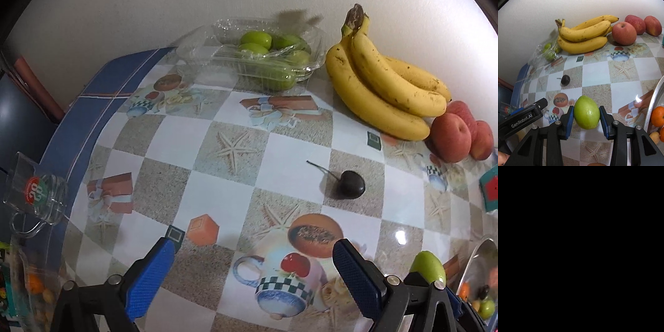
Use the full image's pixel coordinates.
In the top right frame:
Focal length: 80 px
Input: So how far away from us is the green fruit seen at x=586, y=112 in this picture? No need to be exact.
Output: Looks like 9 cm.
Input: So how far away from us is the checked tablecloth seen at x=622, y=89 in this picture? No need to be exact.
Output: Looks like 14 cm.
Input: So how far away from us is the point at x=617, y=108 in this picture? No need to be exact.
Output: Looks like 13 cm.
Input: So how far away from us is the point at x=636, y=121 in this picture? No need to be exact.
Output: Looks like 10 cm.
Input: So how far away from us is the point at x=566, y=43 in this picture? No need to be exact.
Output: Looks like 23 cm.
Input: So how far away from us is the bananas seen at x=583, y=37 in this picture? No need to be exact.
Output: Looks like 19 cm.
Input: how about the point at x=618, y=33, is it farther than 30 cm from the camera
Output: no
